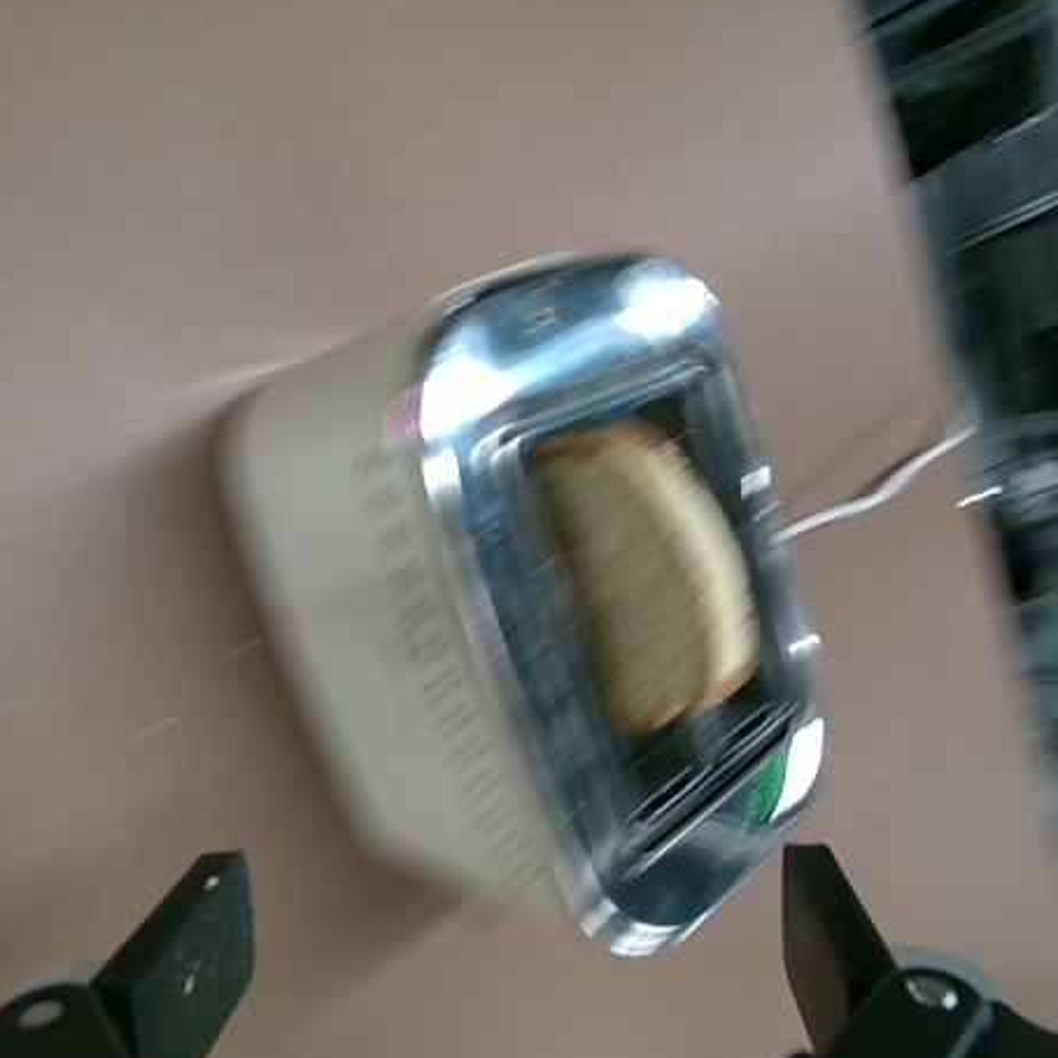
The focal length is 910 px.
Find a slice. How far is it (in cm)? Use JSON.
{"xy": [646, 574], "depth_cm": 29.5}
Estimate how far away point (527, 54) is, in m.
0.537
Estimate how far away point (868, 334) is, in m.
0.759
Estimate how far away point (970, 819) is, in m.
0.823
